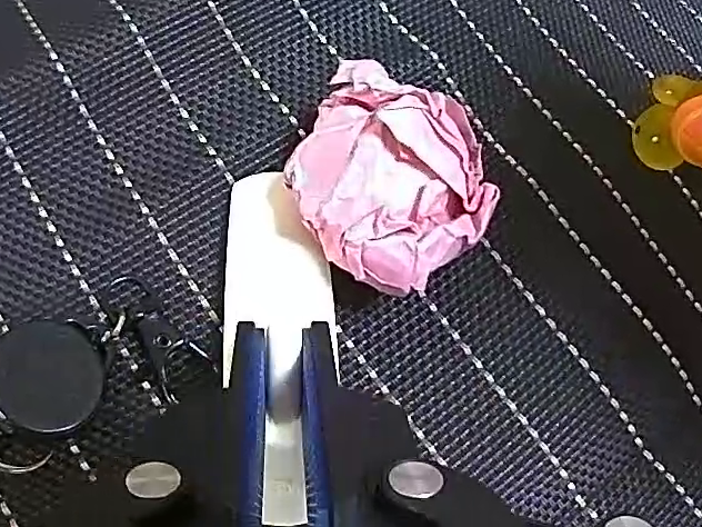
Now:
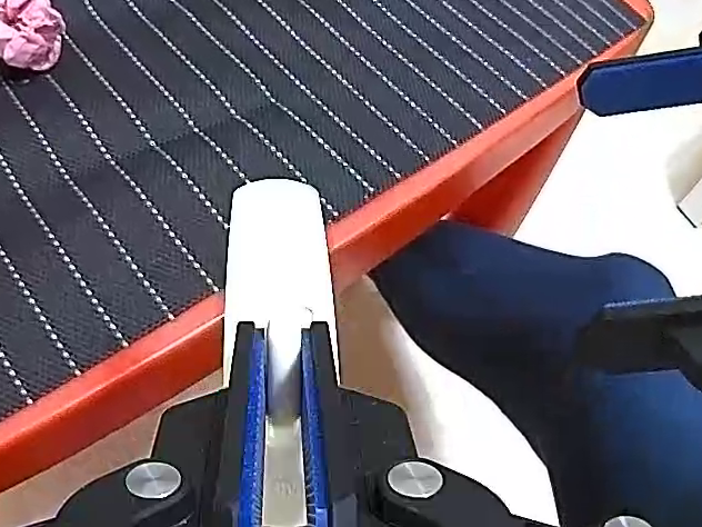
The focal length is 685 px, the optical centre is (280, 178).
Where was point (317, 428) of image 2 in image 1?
on the gripper
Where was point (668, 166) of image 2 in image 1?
out of view
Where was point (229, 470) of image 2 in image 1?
on the gripper
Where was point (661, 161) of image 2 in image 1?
out of view
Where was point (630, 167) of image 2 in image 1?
out of view
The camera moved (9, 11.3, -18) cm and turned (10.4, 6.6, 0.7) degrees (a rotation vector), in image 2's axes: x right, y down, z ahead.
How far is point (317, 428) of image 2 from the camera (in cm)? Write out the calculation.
In image 1: it moves with the camera, so can't triangulate
Depth ≈ 9.1 cm
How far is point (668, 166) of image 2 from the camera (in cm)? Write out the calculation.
In image 1: out of view, so can't triangulate
Depth ≈ 101.5 cm
